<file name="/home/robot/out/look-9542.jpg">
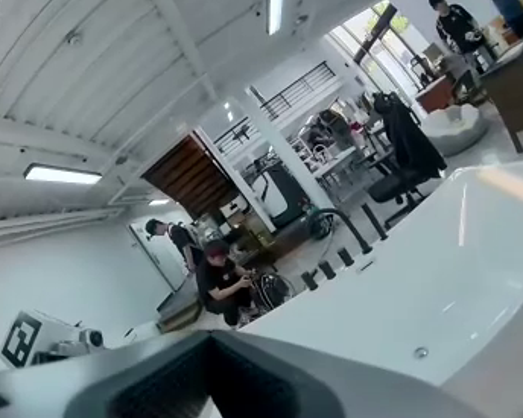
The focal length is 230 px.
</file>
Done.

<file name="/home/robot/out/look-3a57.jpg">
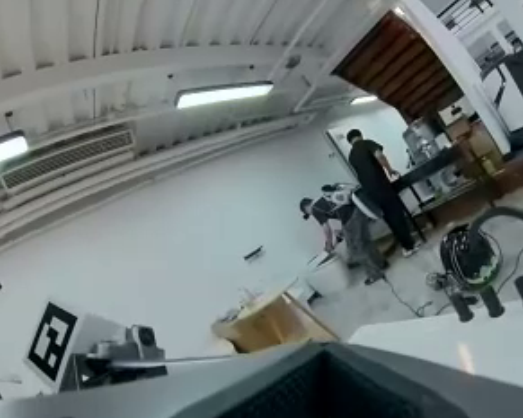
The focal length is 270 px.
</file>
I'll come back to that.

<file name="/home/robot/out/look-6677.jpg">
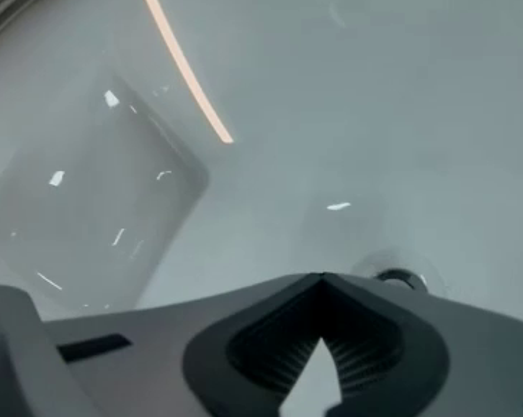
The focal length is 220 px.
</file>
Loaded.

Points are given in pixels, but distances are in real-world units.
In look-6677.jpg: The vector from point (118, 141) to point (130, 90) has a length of 0.4ft.
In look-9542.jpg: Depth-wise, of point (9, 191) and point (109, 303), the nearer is point (9, 191).
